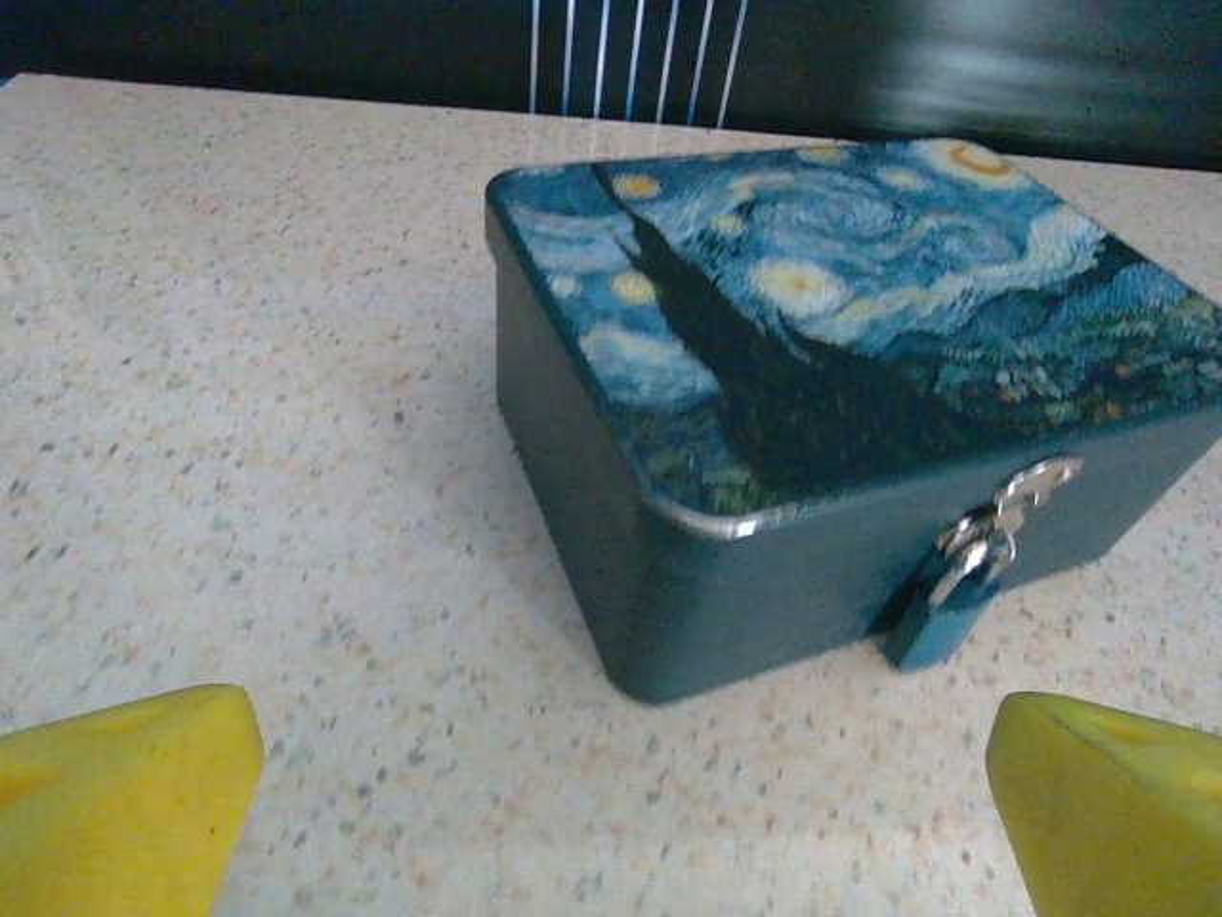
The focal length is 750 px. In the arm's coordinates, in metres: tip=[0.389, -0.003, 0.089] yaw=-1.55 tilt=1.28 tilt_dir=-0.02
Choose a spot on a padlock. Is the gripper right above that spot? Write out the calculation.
Padlock: pixel (961, 575)
Going straight down, the gripper lands at: (572, 908)
Offset right in the picture ≈ 0.084 m
Offset up in the picture ≈ 0.061 m
Picture right, in the arm's axes = (cos(yaw), sin(yaw)) = (cos(-1.55), sin(-1.55)) = (0.021, -1.000)
Picture up, in the arm's axes = (-sin(yaw), cos(yaw)) = (1.000, 0.021)
Move = offset right × picture right + offset up × picture up = 0.084 × (0.021, -1.000) + 0.061 × (1.000, 0.021) = (0.063, -0.083) m
New position = tip + move = (0.389, -0.003) + (0.063, -0.083) = (0.452, -0.086) m
Length of the move = √(0.063² + (-0.083)²) = 0.104 m
Lined up (within 0.02 m)? 0.104 ≥ 0.02, so no
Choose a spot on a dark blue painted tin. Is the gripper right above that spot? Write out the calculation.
Dark blue painted tin: pixel (764, 362)
Going straight down, the gripper lands at: (572, 908)
Offset right in the picture ≈ 0.031 m
Offset up in the picture ≈ 0.082 m
Picture right, in the arm's axes = (cos(yaw), sin(yaw)) = (cos(-1.55), sin(-1.55)) = (0.021, -1.000)
Picture up, in the arm's axes = (-sin(yaw), cos(yaw)) = (1.000, 0.021)
Move = offset right × picture right + offset up × picture up = 0.031 × (0.021, -1.000) + 0.082 × (1.000, 0.021) = (0.083, -0.029) m
New position = tip + move = (0.389, -0.003) + (0.083, -0.029) = (0.472, -0.032) m
Length of the move = √(0.083² + (-0.029)²) = 0.088 m
Lined up (within 0.02 m)? 0.088 ≥ 0.02, so no
